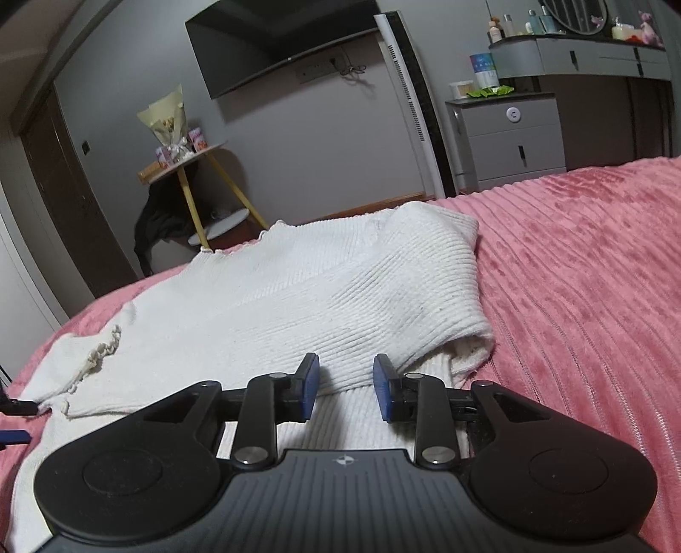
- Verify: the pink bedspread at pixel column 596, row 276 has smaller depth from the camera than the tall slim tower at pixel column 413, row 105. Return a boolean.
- true
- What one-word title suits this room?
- Bedroom
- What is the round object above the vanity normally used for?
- It is a mirror, used for looking at your reflection.
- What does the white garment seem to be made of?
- Ribbed knit fabric
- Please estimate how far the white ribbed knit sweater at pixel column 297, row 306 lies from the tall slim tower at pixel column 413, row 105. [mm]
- 1259mm
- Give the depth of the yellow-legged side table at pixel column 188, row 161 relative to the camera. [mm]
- 1399mm
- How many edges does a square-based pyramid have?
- Eight edges
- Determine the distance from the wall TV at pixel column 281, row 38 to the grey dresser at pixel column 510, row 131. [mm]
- 1162mm
